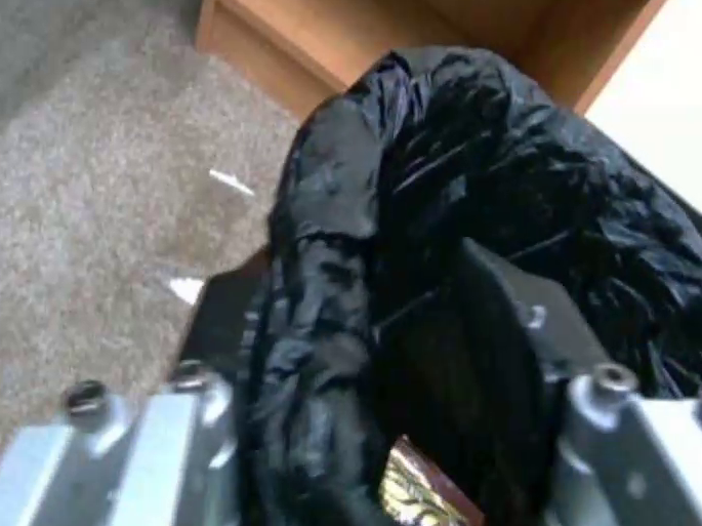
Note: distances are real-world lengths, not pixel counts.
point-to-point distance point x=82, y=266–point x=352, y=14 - 40.8 cm
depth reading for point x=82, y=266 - 38.4 cm
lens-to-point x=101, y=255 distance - 39.6 cm
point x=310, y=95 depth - 57.7 cm
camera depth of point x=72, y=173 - 42.0 cm
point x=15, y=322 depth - 34.1 cm
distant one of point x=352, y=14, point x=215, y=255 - point x=352, y=14
